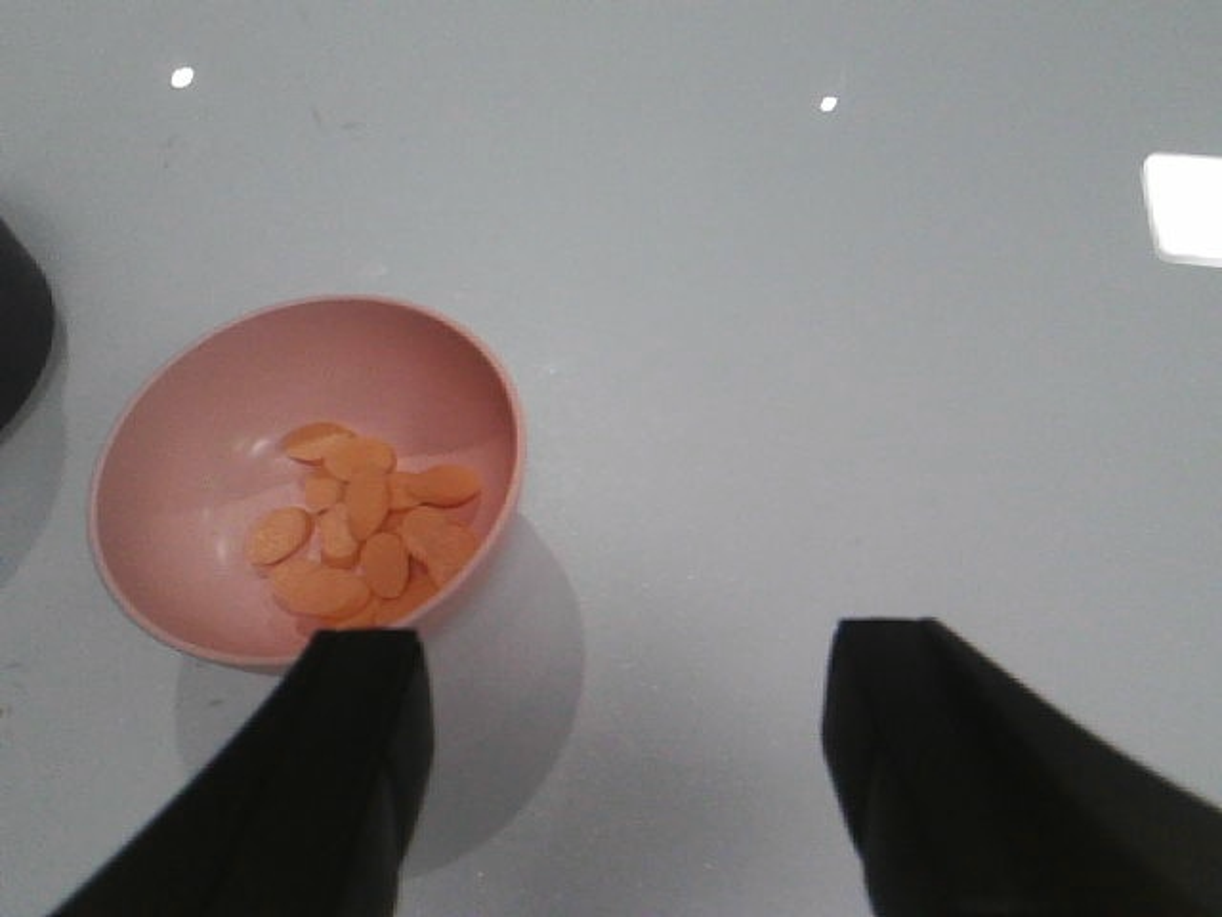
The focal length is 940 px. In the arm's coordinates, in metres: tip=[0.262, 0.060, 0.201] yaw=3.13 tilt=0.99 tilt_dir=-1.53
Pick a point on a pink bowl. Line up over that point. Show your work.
Pink bowl: pixel (193, 467)
Spot straight below the gripper: below the image
Offset right in the image ≈ -0.160 m
Offset up in the image ≈ 0.143 m
Image right, in the arm's axes = (cos(yaw), sin(yaw)) = (cos(3.13), sin(3.13)) = (-1.000, 0.012)
Image up, in the arm's axes = (-sin(yaw), cos(yaw)) = (-0.012, -1.000)
Move = offset right × image right + offset up × image up = -0.160 × (-1.000, 0.012) + 0.143 × (-0.012, -1.000) = (0.158, -0.145) m
Goal = tip + move = (0.262, 0.060) + (0.158, -0.145) = (0.420, -0.085) m
Distance to move = √(0.158² + (-0.145)²) = 0.214 m
Lined up before moving (within 0.02 m)? 0.214 ≥ 0.02, so no
